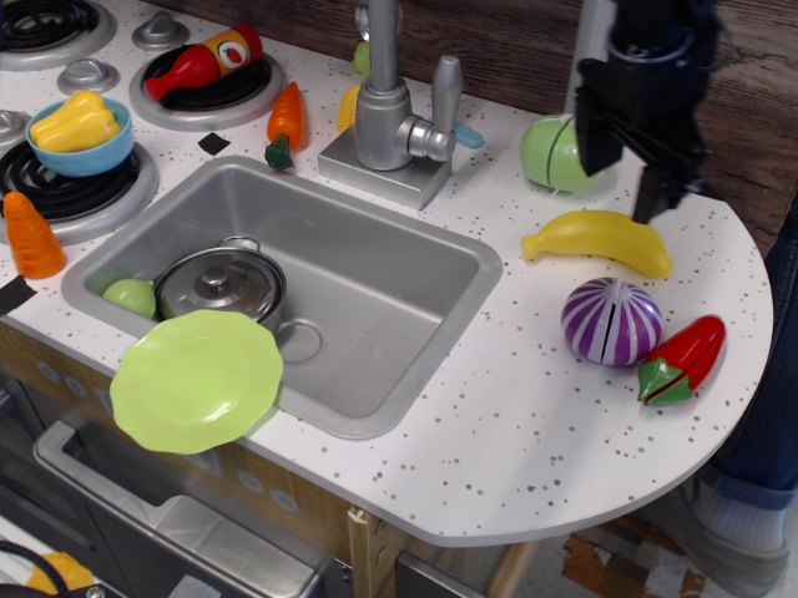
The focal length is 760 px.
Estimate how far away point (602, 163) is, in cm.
48.0
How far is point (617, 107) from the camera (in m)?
0.414
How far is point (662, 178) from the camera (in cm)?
40.4
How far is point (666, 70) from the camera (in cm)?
38.1
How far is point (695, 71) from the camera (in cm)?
39.3
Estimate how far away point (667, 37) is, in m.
0.361
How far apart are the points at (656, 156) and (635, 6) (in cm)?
8.8
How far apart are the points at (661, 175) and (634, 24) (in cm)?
8.1
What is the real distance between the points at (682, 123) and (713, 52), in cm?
3.8
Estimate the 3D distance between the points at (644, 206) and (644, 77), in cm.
8.0
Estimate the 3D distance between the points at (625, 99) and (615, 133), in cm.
4.0
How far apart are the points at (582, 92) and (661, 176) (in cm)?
8.2
